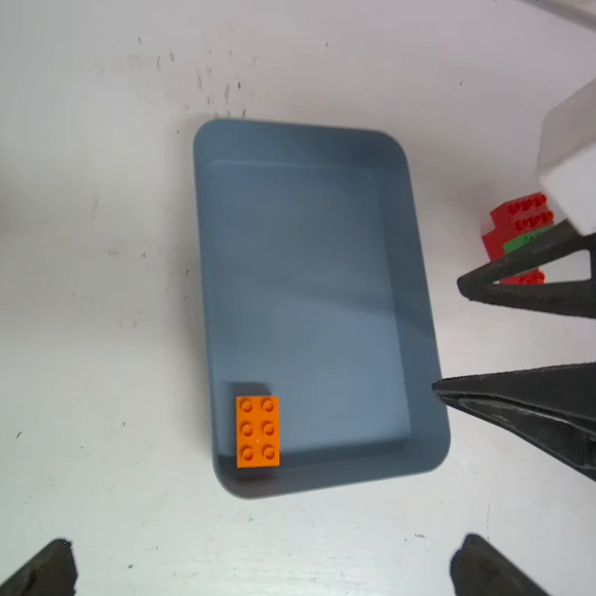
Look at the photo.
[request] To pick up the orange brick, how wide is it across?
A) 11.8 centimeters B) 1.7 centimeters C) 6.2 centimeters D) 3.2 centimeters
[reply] D)
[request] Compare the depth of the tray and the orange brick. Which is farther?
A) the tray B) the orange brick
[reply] A)
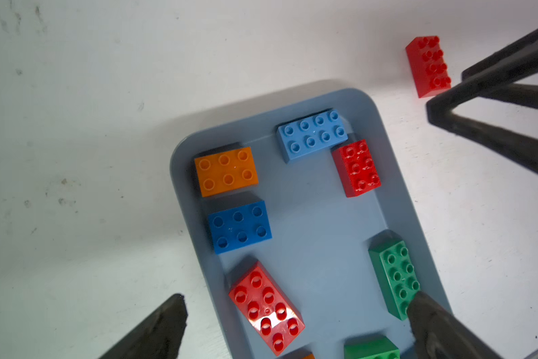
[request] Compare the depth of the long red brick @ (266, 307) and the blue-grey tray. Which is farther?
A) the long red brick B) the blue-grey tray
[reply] B)
